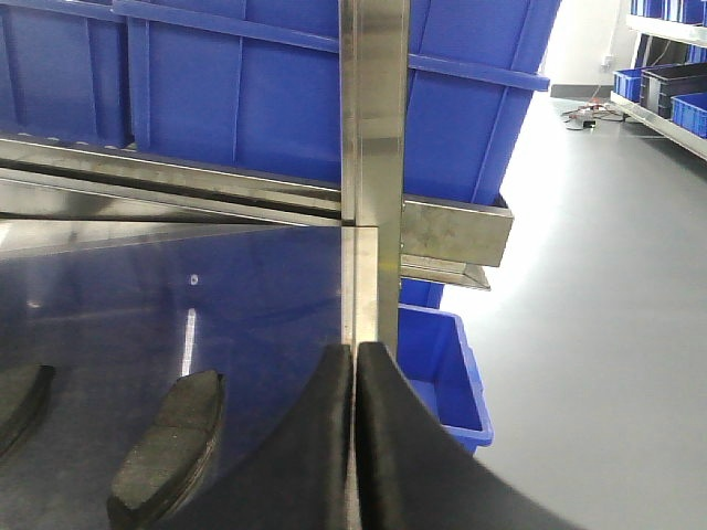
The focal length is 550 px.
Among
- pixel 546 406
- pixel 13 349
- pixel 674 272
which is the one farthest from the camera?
pixel 674 272

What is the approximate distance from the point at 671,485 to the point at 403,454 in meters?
1.55

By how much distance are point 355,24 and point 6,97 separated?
1.453ft

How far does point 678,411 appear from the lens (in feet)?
5.01

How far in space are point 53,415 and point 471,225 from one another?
18.16 inches

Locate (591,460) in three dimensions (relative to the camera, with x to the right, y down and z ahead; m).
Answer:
(0.585, 0.536, 1.367)

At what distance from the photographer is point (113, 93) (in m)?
0.65

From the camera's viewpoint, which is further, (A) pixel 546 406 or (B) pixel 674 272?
(B) pixel 674 272

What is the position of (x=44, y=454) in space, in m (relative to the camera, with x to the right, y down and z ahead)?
(-0.171, 0.115, 0.301)

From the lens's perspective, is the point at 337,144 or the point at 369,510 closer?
the point at 369,510

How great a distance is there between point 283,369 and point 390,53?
30.8 centimetres

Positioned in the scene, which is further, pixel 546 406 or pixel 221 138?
pixel 546 406

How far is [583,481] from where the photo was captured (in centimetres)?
131.4

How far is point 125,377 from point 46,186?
0.34 m

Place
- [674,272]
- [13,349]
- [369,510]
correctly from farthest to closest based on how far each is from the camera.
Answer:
[674,272]
[13,349]
[369,510]

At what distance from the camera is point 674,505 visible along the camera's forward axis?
4.136 ft

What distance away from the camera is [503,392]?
1560mm

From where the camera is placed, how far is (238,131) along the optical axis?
634 millimetres

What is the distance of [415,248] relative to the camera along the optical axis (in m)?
0.66

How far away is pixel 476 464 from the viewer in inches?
2.83

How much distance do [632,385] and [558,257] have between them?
76.5 centimetres

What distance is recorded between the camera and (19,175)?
0.60 metres

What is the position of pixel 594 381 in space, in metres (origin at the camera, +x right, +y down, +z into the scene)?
(0.704, 0.401, 1.620)
